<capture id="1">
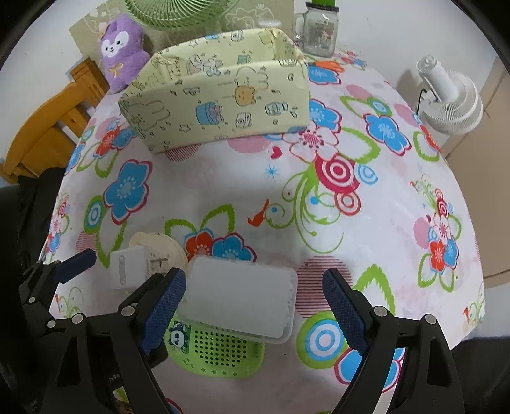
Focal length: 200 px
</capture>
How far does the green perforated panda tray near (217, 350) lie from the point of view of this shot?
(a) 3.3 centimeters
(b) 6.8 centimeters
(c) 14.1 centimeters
c
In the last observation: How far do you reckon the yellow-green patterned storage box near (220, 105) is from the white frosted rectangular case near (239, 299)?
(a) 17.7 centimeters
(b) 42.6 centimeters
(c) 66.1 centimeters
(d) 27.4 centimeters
a
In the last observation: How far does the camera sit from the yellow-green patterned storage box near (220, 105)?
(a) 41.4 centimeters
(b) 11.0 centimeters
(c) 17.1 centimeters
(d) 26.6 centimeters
c
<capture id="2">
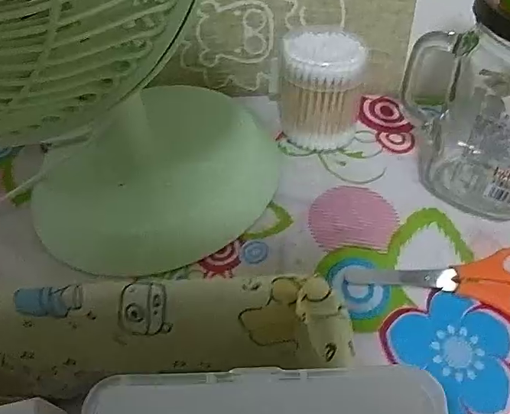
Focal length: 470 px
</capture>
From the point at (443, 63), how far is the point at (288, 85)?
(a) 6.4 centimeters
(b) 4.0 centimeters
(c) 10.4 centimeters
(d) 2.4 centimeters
c
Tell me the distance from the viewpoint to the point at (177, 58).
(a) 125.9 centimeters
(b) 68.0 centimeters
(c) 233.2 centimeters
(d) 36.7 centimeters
d
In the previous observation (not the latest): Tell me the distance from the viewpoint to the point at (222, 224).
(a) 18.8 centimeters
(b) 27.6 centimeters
a
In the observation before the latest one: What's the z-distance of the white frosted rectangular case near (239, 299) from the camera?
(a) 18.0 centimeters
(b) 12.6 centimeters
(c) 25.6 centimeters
b
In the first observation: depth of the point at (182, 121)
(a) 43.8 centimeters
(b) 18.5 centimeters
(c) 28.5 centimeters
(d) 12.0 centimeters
b
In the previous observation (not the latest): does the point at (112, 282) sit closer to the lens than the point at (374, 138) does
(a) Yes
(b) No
a
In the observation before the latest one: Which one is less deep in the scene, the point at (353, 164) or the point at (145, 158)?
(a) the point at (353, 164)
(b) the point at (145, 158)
a
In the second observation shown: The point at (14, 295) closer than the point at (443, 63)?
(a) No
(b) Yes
b
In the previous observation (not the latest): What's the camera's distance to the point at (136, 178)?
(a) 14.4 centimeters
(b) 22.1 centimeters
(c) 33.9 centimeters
b
